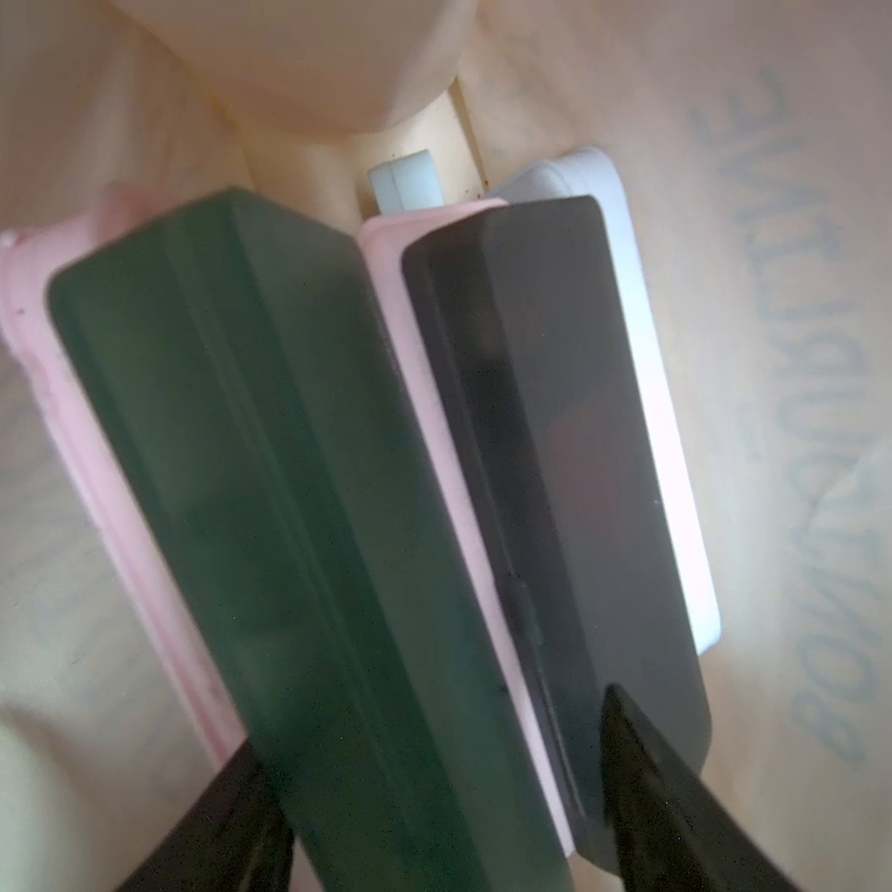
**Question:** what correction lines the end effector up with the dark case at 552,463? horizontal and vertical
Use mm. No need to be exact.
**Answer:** 23 to the right, then 34 up

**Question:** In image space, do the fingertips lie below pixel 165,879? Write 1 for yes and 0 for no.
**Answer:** 0

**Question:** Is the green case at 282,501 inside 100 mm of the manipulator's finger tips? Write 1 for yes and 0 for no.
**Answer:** 1

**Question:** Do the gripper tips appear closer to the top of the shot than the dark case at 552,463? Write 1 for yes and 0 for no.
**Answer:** 0

